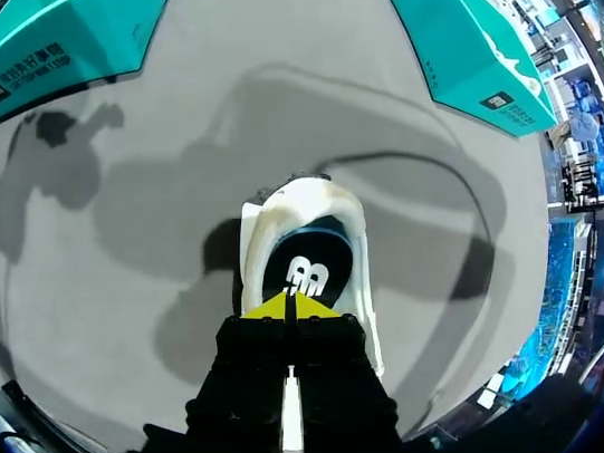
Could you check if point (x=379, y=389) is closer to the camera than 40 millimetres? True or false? False
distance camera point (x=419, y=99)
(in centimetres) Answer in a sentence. In camera coordinates, point (x=419, y=99) has a depth of 28.1 centimetres.
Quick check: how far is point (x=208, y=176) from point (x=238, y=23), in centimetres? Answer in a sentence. Point (x=208, y=176) and point (x=238, y=23) sit about 21.3 centimetres from each other.
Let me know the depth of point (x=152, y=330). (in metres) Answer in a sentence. Looking through the camera, point (x=152, y=330) is about 0.192 metres away.
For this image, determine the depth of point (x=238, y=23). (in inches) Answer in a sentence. Point (x=238, y=23) lies at roughly 8.4 inches from the camera.
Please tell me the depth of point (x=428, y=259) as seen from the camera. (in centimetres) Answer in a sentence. In this image, the depth of point (x=428, y=259) is roughly 27.7 centimetres.
